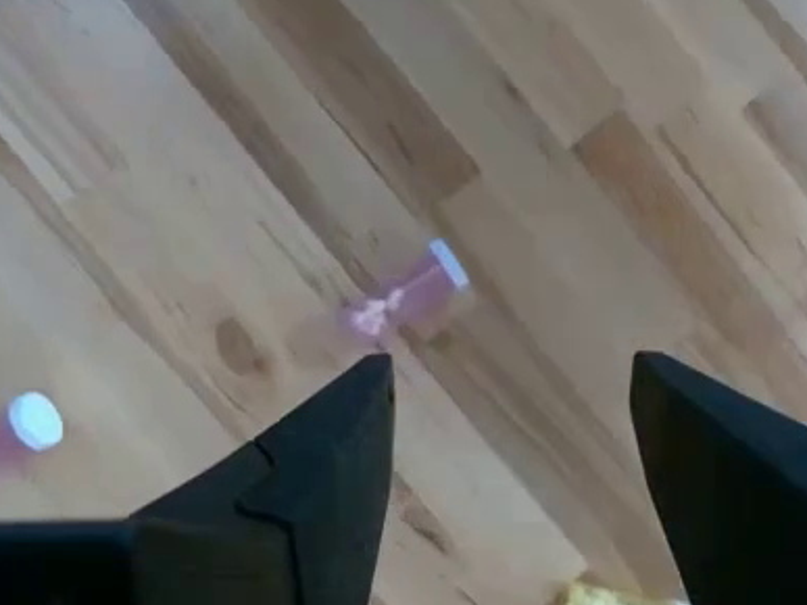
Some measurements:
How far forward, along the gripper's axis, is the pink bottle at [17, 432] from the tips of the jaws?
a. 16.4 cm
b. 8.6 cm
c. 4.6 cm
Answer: a
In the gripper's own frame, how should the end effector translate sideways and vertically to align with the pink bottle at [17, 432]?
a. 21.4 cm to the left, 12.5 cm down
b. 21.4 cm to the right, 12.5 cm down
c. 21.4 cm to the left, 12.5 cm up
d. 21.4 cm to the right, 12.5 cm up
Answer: a
